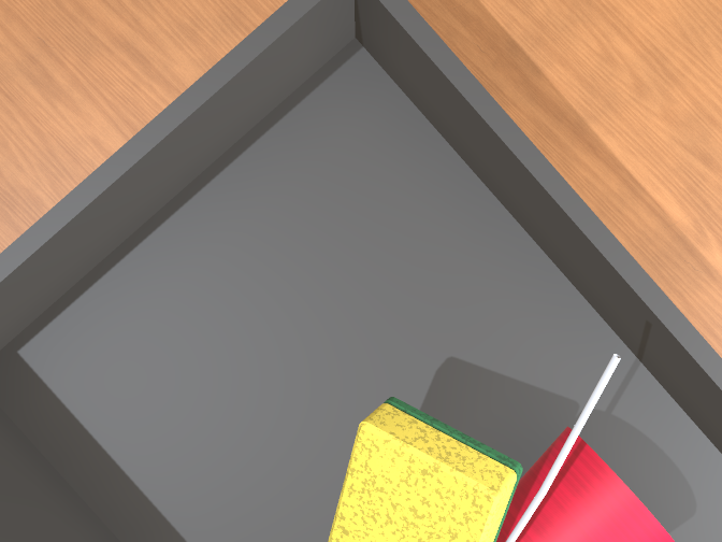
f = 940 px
From where this photo was taken, how far away is point 412,265? Measure in cm. 52.3 centimetres
I want to know how far point 447,276 is from the camera. Measure in cm. 52.3 centimetres
Using depth, how far is point 235,390 from point 57,72? Measure in cm. 20.2 centimetres
Find the distance between point 268,158 and the camera. Measure in cm. 52.3 centimetres
Measure the straight-line distance from point 268,158 to point 447,276. Measure in cm. 11.9 centimetres
How far away does point 460,259 sit from the point where this was shot? Measure in cm. 52.3 centimetres
does the camera sit more than 70 centimetres from point 235,390 no
Distance from camera to point 57,72: does it exceed 100 centimetres? no
